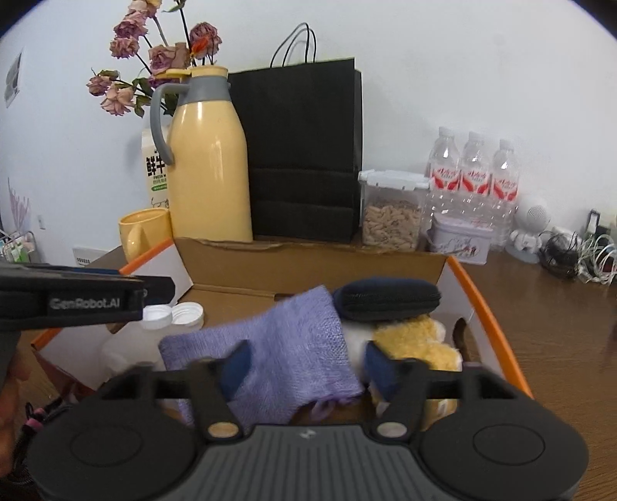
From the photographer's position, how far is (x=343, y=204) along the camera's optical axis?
0.48 m

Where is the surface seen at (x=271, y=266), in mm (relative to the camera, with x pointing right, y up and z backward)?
(-41, 14, -320)

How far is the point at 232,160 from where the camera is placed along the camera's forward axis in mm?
394

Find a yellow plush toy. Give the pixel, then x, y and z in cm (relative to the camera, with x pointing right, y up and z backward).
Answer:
(420,343), at (6.8, -3.9, -16.2)

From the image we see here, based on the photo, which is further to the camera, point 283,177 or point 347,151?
point 283,177

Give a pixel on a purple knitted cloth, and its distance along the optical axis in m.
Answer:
(285,347), 0.181 m

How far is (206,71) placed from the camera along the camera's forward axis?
0.33 m

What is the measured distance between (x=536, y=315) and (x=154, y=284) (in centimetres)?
41.9

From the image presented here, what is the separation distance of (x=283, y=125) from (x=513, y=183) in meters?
0.44

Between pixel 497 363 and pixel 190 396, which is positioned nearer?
pixel 190 396

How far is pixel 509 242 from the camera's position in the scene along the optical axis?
48.3cm

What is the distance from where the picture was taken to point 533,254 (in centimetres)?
45.3

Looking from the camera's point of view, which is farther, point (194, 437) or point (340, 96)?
point (340, 96)

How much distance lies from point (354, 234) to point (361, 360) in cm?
36.2

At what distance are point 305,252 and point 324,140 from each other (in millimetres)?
244

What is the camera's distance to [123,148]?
2.237 ft

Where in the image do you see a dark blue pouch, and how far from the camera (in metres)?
(386, 297), 0.180 metres

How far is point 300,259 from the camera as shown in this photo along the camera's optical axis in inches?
12.18

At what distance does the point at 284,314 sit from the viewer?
203 millimetres

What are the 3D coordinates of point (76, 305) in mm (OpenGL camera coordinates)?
(-87, -10, -81)
